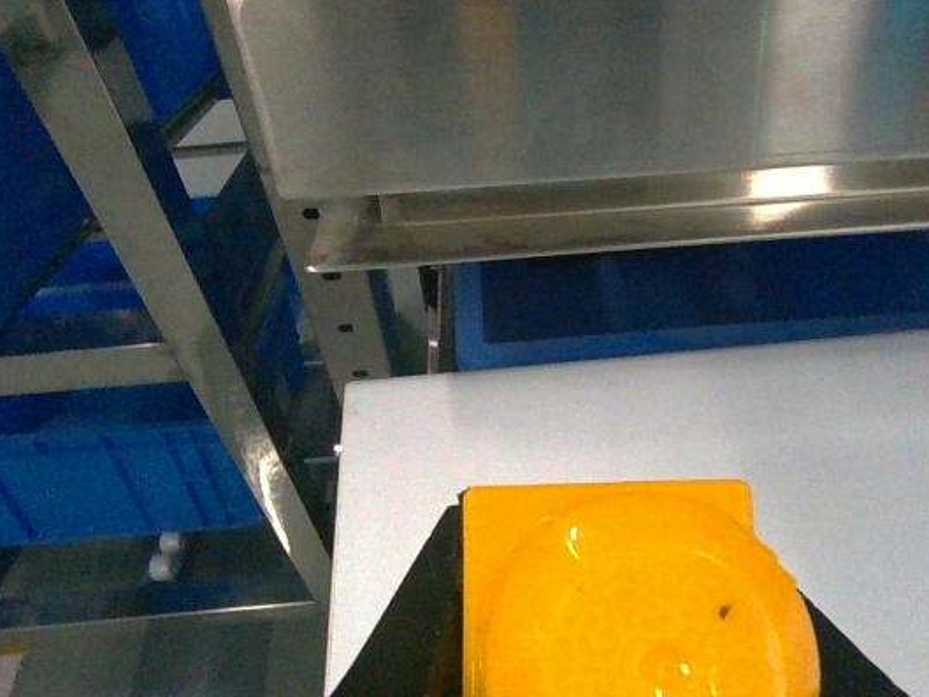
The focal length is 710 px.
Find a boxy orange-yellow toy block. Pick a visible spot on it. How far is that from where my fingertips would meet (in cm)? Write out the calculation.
Where the fingertips would meet: pixel (577, 534), depth ≈ 10.0 cm
Boxy orange-yellow toy block: pixel (640, 639), depth ≈ 6.3 cm
Ahead = object depth - fingertip depth = 6.3 - 10.0 = -3.7 cm
Right of the fingertips ≈ 0.2 cm
Down from the fingertips ≈ 0.1 cm
Straight-line distance = √(ahead² + right² + down²) = √((-3.7)² + 0.2² + 0.1²) = 3.7 cm
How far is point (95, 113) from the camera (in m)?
0.34
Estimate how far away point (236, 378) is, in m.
0.48
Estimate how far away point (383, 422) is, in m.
0.33
